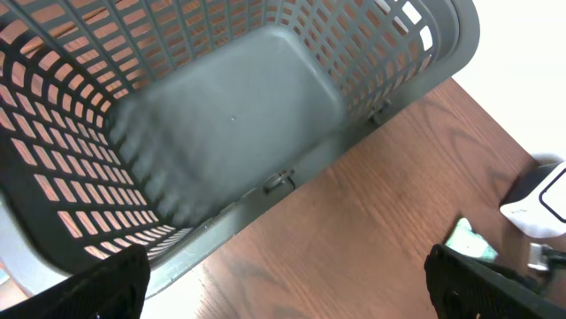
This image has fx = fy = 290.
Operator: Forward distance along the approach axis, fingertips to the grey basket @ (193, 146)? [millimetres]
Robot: 368 mm
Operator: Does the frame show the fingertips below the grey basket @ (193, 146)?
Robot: yes
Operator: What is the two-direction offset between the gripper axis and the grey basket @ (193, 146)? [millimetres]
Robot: 153 mm left; 119 mm down
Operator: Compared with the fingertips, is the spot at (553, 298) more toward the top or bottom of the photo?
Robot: bottom
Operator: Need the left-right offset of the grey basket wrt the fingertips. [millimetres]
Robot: 153 mm left
